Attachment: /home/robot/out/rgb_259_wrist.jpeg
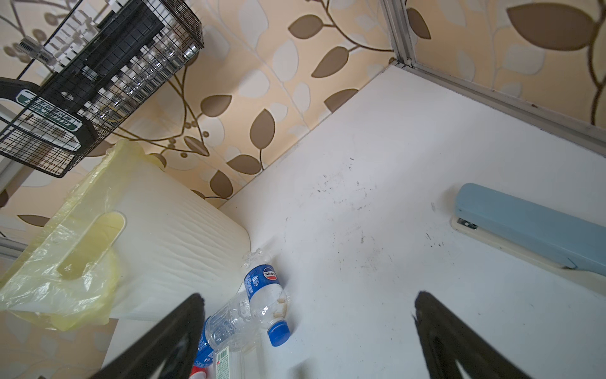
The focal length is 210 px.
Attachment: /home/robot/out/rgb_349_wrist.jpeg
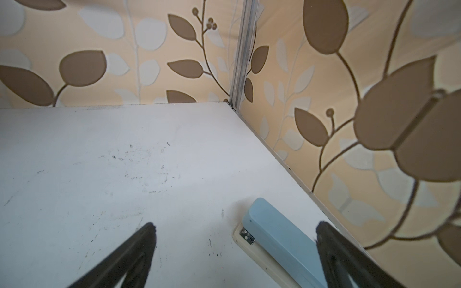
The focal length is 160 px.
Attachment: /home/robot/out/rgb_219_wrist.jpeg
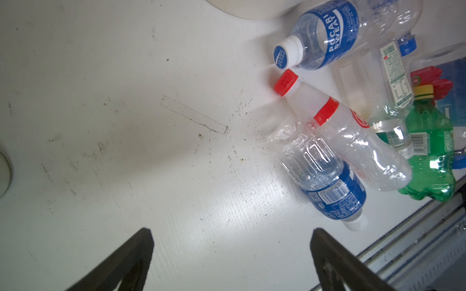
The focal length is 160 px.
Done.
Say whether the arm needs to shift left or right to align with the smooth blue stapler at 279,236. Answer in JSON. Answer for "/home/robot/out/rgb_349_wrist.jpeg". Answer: {"answer": "right"}
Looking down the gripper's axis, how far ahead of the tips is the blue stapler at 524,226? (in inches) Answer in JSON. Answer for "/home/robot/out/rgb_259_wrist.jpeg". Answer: {"answer_in": 4.1}
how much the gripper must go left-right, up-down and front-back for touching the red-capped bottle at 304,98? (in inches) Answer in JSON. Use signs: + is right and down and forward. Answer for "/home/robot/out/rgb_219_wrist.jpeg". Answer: {"right_in": 3.5, "down_in": -1.8, "forward_in": 5.6}
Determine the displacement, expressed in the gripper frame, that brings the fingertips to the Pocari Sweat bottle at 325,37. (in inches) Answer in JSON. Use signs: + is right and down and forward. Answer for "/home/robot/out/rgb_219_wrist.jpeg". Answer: {"right_in": 4.0, "down_in": -4.2, "forward_in": 5.6}
